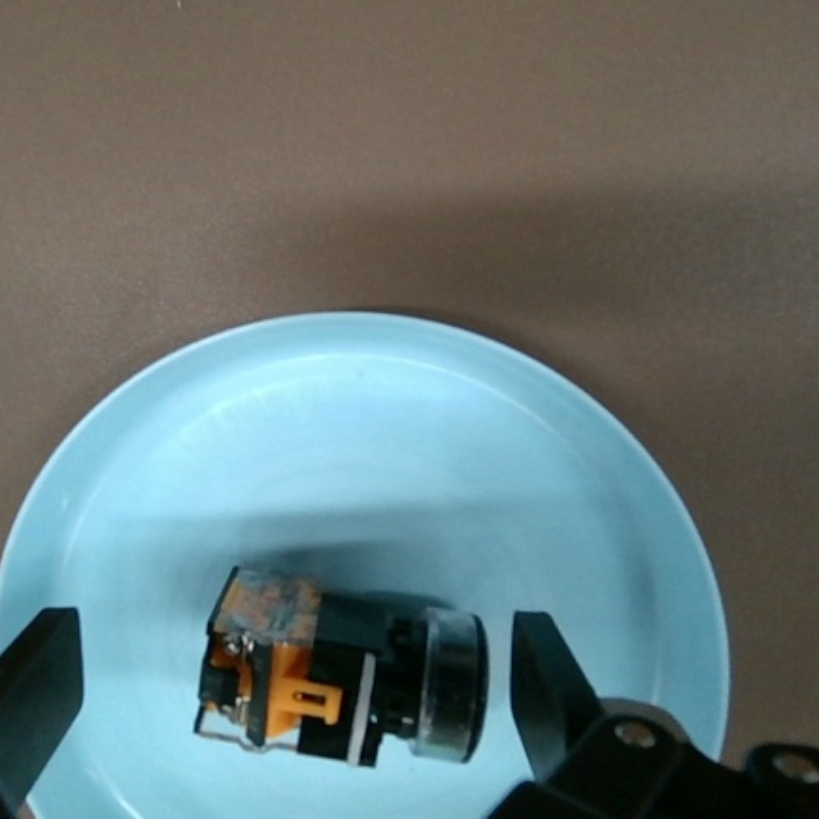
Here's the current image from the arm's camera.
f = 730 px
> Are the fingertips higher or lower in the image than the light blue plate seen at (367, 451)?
The fingertips are lower in the image.
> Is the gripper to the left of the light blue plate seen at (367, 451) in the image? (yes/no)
Yes.
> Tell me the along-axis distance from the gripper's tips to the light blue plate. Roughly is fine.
1 inch.
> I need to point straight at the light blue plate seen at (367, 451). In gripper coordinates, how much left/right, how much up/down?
Move the gripper 1.7 cm to the right and 4.0 cm up.
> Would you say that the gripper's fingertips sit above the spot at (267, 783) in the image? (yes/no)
Yes.
